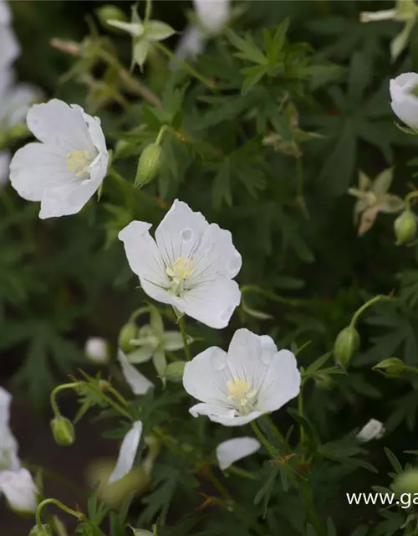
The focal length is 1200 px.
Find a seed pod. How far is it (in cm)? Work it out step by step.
Position in the image: (148, 164)
Endpoints: (139, 187), (157, 145)
Size in the image = √((157 − 139)² + (187 − 145)²) = 46 px
True size ≈ 1.2 cm
Depth = focal length × true size / size in the image = 1200 × 1.2 / 46 = 31.3 cm
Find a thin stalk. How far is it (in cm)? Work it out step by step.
Position in the image: (185, 338)
Endpoints: (180, 316), (189, 360)
Size in the image = √((189 − 180)² + (360 − 316)²) = 45 px
True size ≈ 1.1 cm
Depth = focal length × true size / size in the image = 1200 × 1.1 / 45 = 29.3 cm
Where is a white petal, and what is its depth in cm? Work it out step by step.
Position in the image: (145, 260)
Endpoints: (130, 222), (164, 302)
Size in the image = √((164 − 130)² + (302 − 222)²) = 87 px
True size ≈ 2.2 cm
Depth = focal length × true size / size in the image = 1200 × 2.2 / 87 = 30.3 cm
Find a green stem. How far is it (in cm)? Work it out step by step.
Position in the image: (186, 66)
Endpoints: (154, 43), (215, 89)
Size in the image = √((215 − 154)² + (89 − 43)²) = 76 px
True size ≈ 2.3 cm
Depth = focal length × true size / size in the image = 1200 × 2.3 / 76 = 36.3 cm
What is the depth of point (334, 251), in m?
0.412
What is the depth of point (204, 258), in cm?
31.6
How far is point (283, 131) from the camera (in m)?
0.348
